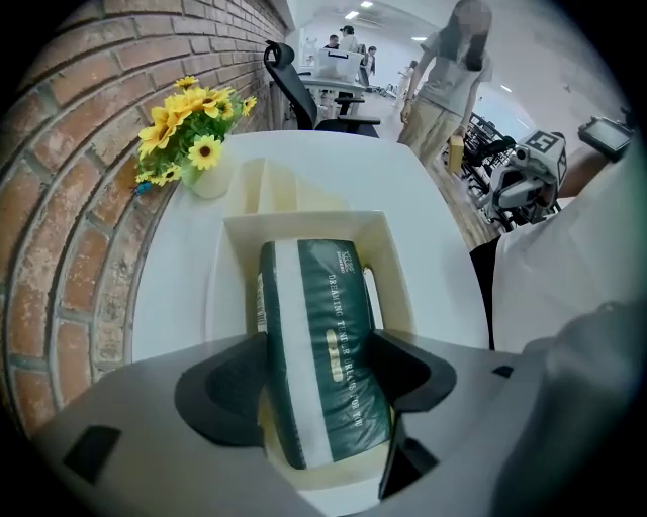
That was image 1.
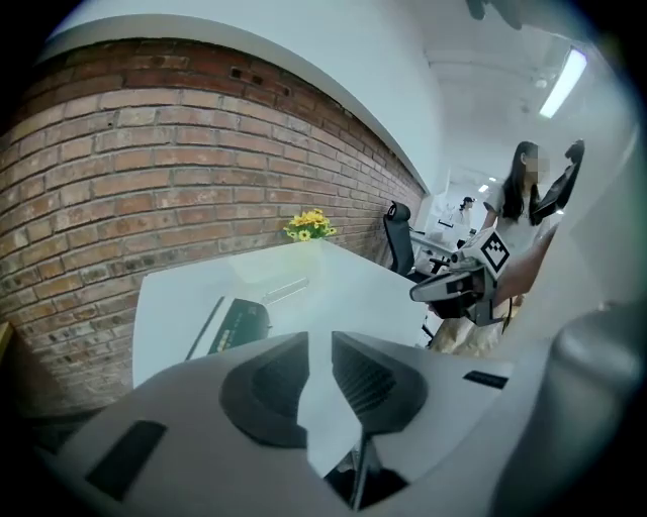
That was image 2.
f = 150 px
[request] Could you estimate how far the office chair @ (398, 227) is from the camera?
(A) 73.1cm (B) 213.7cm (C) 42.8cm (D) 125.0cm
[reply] D
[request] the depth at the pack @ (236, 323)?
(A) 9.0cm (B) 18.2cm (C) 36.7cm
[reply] B
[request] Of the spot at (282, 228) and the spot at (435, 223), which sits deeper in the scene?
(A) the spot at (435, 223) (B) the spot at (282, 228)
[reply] A
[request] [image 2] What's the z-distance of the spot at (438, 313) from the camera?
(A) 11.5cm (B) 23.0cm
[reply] B
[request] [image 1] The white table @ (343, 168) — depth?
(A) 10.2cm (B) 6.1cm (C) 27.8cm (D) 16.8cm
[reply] C
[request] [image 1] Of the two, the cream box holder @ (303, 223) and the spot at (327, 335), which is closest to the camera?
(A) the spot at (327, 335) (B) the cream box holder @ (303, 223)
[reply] A
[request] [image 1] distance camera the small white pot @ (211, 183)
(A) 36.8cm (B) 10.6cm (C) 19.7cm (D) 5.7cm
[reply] C
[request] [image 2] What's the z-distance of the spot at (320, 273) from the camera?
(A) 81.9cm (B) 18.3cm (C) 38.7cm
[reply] C
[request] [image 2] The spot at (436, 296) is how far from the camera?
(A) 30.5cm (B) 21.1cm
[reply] B
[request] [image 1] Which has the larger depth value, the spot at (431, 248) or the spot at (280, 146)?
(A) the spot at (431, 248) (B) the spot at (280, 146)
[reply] B
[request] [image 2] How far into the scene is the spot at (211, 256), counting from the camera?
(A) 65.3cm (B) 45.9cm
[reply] B
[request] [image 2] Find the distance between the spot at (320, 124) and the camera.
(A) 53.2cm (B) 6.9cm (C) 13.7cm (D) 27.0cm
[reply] A
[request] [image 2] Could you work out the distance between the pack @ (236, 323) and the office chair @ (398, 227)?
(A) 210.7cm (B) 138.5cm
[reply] B
